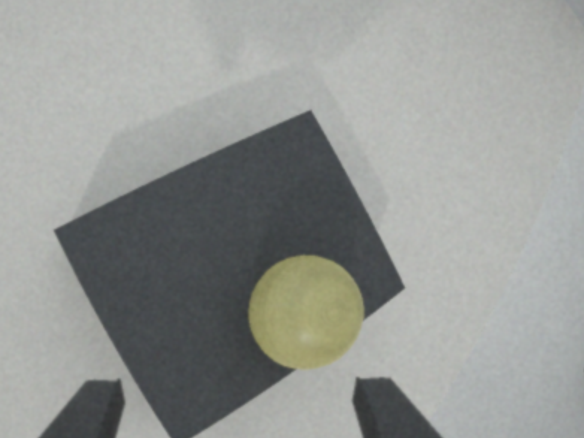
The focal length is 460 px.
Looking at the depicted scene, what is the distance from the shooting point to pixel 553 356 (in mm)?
1229

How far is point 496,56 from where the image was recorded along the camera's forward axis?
0.368 meters

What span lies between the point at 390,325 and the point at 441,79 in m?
0.186

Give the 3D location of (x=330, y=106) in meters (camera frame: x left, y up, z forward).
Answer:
(-0.024, 0.068, 0.276)

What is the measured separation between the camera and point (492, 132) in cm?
34.0

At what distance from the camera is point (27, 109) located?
200mm

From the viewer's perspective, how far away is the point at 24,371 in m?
0.178

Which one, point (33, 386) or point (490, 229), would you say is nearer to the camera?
point (33, 386)

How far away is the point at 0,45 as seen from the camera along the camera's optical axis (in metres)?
0.199

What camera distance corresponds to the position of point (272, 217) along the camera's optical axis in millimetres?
195

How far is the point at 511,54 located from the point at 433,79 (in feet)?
0.415

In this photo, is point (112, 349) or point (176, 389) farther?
point (112, 349)

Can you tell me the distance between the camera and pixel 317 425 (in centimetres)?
23.4

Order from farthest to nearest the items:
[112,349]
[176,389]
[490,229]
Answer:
[490,229], [112,349], [176,389]

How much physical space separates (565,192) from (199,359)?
62.09 inches

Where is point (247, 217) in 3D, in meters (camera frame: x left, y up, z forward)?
(0.019, 0.001, 0.190)

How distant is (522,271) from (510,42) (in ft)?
3.280
